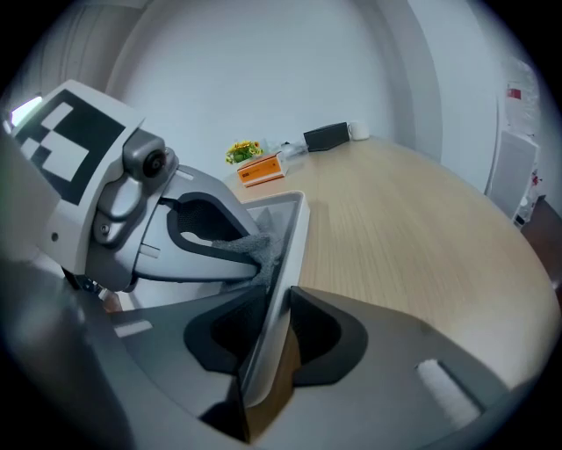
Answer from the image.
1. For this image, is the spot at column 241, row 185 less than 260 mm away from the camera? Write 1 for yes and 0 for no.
0
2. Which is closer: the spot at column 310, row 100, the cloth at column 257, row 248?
The cloth at column 257, row 248 is closest.
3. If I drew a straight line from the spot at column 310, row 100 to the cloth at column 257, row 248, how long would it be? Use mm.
That's roughly 873 mm.
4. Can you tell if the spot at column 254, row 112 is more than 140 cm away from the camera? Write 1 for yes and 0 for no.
0
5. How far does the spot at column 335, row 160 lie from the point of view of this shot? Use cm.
Around 38.9 cm.
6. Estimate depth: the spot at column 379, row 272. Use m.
0.102 m.
